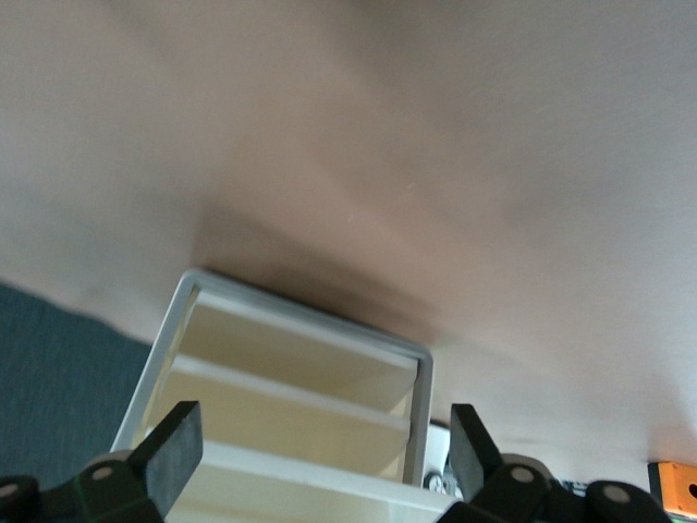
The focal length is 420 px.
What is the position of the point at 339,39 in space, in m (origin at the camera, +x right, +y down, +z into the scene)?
(-0.005, -0.092, 0.171)

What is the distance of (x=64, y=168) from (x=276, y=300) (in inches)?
8.32

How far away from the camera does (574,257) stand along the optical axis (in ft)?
0.878

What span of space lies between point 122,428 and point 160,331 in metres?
0.082

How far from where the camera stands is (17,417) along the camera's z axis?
2.100m

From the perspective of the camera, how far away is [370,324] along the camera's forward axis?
0.452 m

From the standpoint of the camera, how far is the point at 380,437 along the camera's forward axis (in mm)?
483

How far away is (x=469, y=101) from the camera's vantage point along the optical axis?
18.3 cm

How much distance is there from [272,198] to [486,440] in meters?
0.207

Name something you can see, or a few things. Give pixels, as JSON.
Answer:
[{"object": "beige drawer fronts", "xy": [295, 404]}]

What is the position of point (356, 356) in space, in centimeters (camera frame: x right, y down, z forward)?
(0.5, 10.3, 47.9)

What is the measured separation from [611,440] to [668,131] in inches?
27.39

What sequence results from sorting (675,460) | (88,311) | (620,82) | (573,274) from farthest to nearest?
(675,460) > (88,311) > (573,274) > (620,82)

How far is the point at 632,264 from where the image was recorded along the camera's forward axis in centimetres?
26.0

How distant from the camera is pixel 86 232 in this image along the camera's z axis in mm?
398

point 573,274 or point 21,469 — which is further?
point 21,469

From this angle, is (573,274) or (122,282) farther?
(122,282)

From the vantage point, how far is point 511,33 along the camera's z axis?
154mm
